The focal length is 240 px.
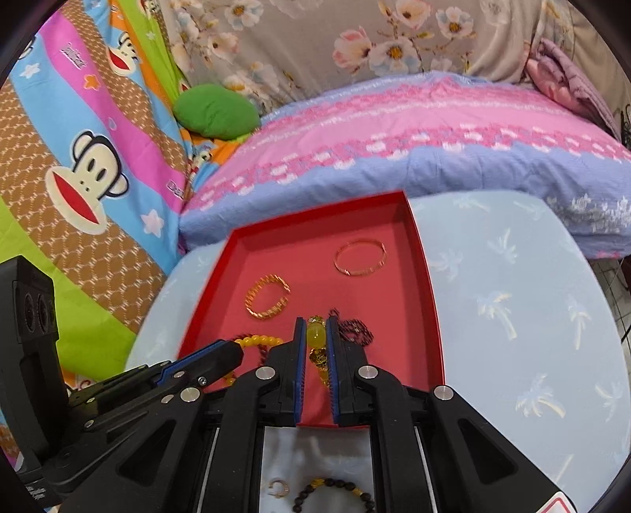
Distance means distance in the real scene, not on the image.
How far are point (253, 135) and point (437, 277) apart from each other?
0.839 metres

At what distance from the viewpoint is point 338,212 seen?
296 mm

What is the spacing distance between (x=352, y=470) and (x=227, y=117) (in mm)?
965

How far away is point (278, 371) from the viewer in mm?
81

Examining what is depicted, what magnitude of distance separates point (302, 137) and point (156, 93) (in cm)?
55.8

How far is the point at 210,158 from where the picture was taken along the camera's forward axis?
654mm

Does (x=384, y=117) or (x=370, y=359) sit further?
(x=384, y=117)

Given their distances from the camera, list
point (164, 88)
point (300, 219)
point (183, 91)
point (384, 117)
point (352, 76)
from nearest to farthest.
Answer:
point (300, 219) → point (384, 117) → point (164, 88) → point (183, 91) → point (352, 76)

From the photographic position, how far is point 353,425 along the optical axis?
6.7cm

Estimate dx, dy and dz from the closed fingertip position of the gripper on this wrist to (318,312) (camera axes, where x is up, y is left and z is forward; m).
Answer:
(-0.012, -0.001, 0.122)

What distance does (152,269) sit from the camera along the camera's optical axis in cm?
39.9

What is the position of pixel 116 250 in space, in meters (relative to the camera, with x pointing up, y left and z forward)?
(0.028, 0.364, 0.335)

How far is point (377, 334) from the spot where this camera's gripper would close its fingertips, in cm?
10.0

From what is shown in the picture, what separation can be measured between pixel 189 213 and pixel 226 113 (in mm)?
482

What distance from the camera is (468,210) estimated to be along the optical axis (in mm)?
266

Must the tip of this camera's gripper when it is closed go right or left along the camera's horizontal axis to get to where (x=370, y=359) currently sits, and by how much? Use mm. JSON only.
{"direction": "right", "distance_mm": 45}

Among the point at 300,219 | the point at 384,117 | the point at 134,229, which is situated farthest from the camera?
the point at 384,117

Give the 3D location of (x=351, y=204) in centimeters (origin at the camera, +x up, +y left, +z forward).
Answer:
(7.3, -4.1, 28.5)

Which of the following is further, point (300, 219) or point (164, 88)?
point (164, 88)

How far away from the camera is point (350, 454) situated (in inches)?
5.75

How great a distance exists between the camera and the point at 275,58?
0.747m

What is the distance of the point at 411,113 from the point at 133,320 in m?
0.756

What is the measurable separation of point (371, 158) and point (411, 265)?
218mm

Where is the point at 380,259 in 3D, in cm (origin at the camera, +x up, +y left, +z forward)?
(0.7, -7.1, 26.7)

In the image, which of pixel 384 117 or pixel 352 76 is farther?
pixel 352 76

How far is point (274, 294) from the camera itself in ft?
0.949

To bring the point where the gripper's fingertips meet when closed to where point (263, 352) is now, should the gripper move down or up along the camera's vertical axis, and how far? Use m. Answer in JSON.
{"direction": "down", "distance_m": 0.052}
